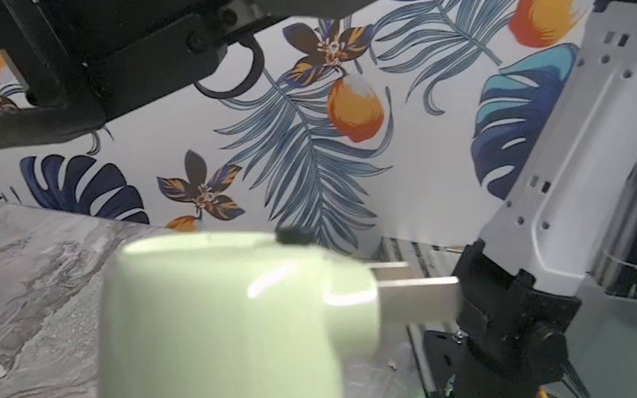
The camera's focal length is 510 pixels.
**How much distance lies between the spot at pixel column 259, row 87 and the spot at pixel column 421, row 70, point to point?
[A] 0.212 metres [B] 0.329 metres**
[A] 0.212 metres

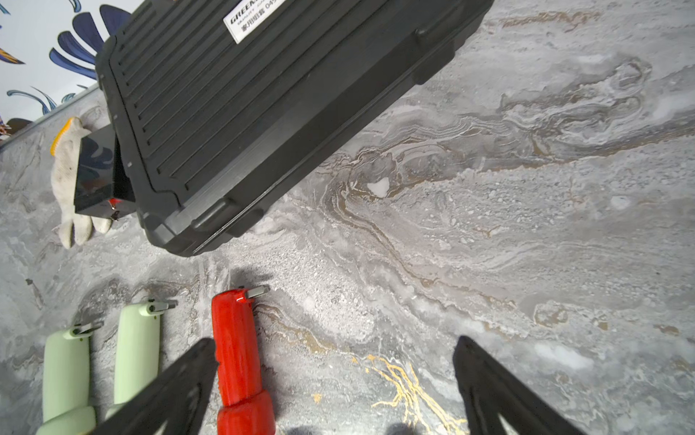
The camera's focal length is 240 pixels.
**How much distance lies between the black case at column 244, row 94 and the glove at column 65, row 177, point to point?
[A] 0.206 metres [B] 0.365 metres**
[B] 0.365 metres

